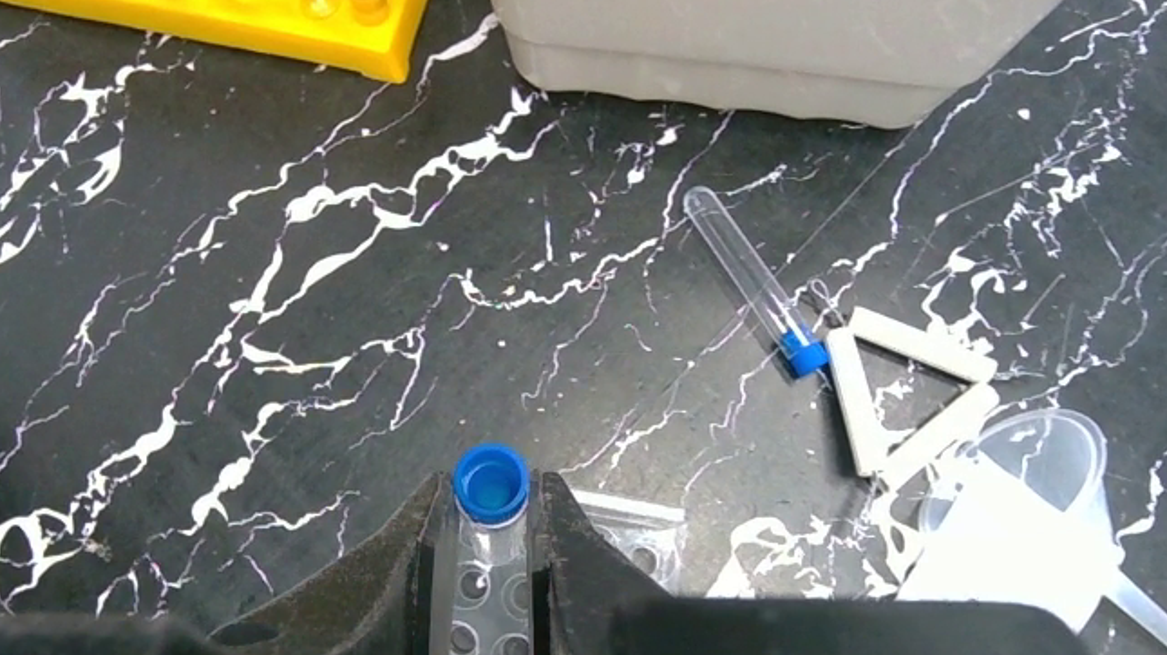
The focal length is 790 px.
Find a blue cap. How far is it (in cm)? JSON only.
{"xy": [493, 485], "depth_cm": 13.4}
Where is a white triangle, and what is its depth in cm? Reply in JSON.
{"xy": [901, 391], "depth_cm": 29.3}
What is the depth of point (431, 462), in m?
0.290
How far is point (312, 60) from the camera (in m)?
0.325
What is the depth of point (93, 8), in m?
0.326
